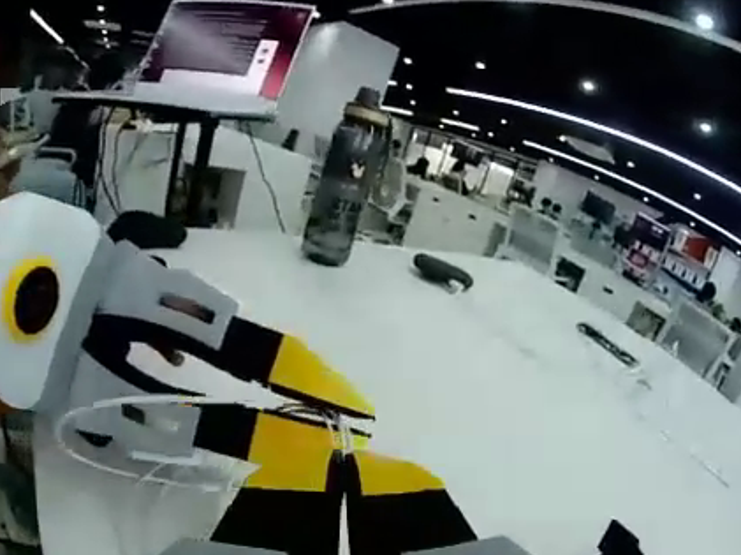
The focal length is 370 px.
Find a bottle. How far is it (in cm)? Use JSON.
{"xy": [359, 143], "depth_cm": 45.5}
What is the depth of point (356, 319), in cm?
38.9
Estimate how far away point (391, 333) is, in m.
0.383
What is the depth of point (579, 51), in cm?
265.3
